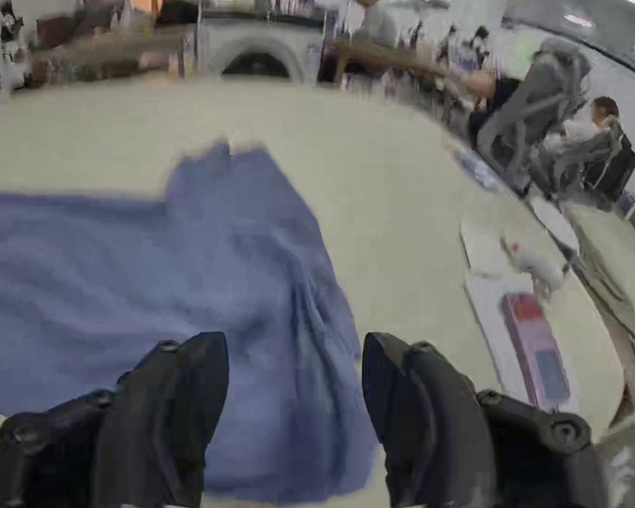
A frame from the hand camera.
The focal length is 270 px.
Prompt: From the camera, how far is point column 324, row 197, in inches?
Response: 14.6

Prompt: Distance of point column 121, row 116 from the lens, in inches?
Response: 18.1

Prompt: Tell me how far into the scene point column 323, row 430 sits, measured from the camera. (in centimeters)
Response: 17.7

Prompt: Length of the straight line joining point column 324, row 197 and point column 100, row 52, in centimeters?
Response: 143.9

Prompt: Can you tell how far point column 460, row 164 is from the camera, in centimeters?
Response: 60.5

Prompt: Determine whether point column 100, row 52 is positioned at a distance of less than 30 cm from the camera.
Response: Nope.

